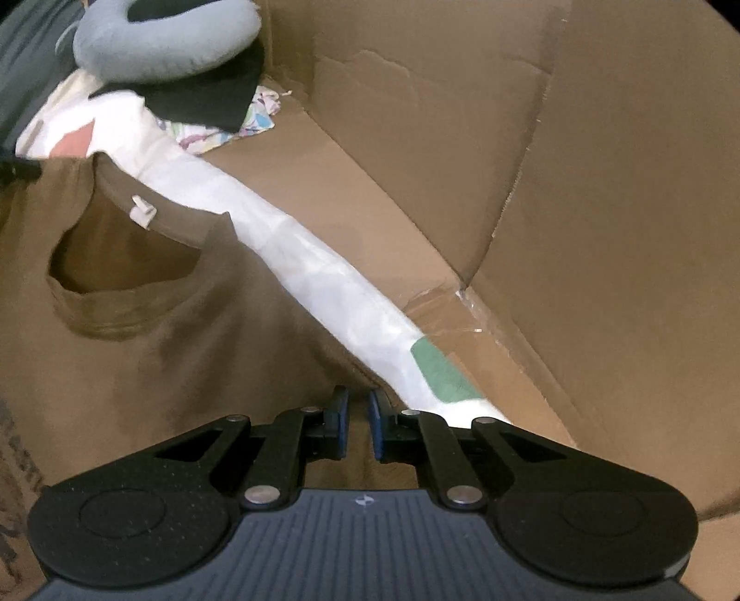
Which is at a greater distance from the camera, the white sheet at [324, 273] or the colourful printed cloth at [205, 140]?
the colourful printed cloth
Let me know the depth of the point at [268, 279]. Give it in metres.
0.177 m
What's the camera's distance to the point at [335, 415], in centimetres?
9.9 cm
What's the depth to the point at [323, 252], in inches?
8.2 in
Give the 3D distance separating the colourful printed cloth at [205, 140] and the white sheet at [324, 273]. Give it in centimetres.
23.7 cm
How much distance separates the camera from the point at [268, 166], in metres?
0.291 m
